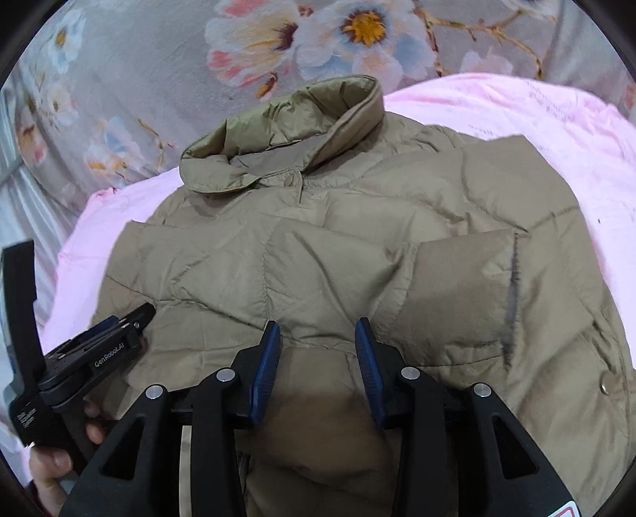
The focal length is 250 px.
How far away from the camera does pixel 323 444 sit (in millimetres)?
77

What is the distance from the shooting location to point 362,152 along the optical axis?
0.203 metres

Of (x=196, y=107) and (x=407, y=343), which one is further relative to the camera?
(x=196, y=107)

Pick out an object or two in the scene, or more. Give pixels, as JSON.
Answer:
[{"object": "snap button", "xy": [607, 385]}, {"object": "pink sheet", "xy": [557, 131]}]

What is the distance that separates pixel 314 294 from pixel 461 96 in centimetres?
37.8

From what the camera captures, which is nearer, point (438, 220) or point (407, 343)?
point (407, 343)

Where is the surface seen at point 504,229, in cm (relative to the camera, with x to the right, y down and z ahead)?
(9.1, -1.9, 9.5)

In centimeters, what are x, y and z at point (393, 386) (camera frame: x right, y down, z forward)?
(2.4, 3.9, 7.1)

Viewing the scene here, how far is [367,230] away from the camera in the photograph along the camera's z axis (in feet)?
0.447

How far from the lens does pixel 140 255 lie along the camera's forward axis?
8.83 inches

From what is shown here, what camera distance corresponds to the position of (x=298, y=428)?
0.274 feet

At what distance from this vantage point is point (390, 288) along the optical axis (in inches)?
4.43

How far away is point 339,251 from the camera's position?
0.406 feet

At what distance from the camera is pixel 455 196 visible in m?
0.127

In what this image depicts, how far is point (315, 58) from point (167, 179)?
38.0 cm

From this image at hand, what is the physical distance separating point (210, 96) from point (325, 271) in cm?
42.6

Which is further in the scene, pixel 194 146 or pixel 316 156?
pixel 194 146

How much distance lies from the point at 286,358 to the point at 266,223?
0.270 ft
